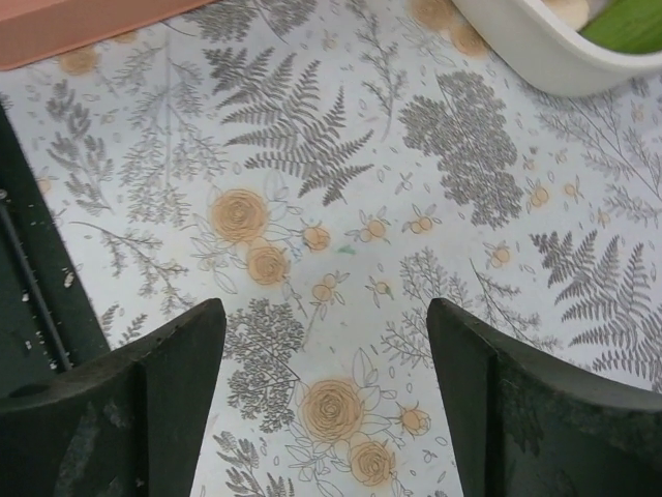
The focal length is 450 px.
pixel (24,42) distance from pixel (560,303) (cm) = 42.7
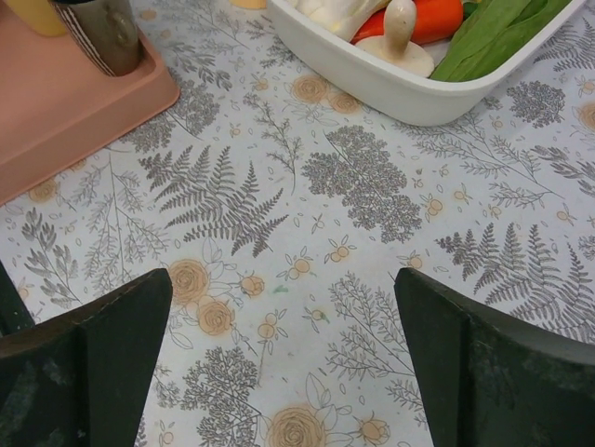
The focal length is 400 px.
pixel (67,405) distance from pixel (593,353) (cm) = 10.1
